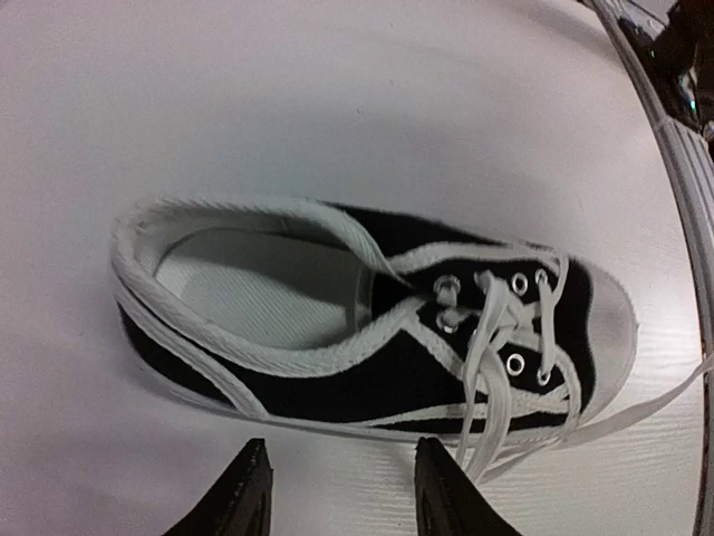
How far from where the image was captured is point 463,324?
121mm

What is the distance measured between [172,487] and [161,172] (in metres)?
0.159

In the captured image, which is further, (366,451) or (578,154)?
(578,154)

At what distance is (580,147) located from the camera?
25.7 cm

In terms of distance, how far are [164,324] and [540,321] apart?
14.0 cm

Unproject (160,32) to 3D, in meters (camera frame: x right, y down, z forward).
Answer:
(-0.140, -0.172, 0.227)

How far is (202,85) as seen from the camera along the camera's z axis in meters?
0.214

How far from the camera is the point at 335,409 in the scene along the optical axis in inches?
4.54

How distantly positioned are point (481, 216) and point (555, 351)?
0.316 ft

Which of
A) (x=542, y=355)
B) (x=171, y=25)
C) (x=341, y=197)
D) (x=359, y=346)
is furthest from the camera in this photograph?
(x=171, y=25)

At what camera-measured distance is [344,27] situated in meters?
0.256

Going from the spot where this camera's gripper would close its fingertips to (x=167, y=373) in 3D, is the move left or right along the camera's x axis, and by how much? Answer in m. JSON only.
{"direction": "left", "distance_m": 0.059}

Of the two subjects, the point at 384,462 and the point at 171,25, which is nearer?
the point at 384,462

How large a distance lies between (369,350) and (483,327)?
38 mm

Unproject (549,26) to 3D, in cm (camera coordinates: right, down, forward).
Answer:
(22.9, -26.5, 33.0)

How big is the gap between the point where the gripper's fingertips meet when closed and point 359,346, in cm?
3.1

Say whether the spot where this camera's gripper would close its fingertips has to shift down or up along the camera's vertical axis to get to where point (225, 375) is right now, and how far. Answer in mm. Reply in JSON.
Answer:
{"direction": "up", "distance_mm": 20}

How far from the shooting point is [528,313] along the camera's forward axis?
0.141 meters

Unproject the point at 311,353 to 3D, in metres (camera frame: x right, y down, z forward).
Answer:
(-0.010, 0.025, 0.103)

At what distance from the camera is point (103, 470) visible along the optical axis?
0.131 metres

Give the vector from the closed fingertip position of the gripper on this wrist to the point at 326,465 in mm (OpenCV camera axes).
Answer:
(-9, 37, 59)

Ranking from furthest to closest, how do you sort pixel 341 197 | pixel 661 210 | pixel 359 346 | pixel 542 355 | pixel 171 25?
pixel 661 210 → pixel 171 25 → pixel 341 197 → pixel 542 355 → pixel 359 346

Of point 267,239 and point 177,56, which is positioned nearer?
point 267,239

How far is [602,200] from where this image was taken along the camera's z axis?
241 mm

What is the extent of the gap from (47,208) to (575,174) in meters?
0.350

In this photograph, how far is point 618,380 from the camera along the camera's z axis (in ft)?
0.487

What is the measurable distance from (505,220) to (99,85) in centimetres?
28.1
